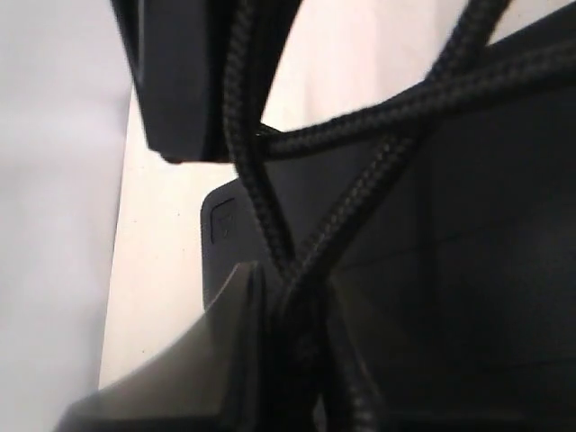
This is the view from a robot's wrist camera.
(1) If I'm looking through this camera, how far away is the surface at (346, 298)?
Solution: Depth: 3.6 in.
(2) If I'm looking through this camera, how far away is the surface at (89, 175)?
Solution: Depth: 17.9 in.
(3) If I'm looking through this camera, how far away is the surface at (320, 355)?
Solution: Depth: 3.8 in.
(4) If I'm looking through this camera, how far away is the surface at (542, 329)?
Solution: Depth: 4.6 in.
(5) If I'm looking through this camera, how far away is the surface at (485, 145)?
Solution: Depth: 5.5 in.
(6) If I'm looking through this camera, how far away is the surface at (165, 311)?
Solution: Depth: 14.1 in.
